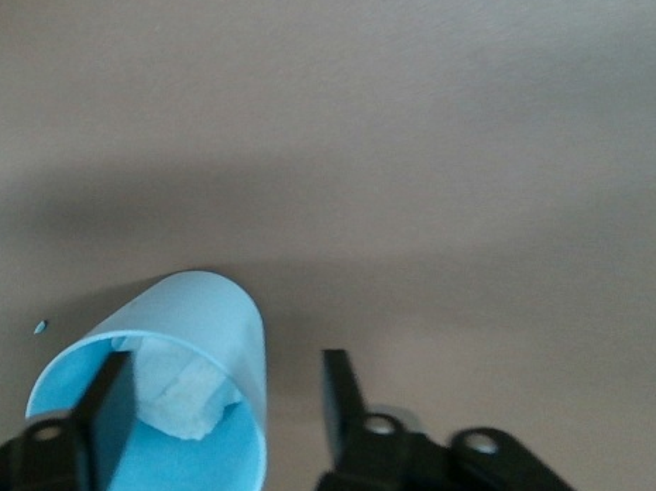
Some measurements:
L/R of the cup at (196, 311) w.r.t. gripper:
Left
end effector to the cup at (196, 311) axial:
25 mm
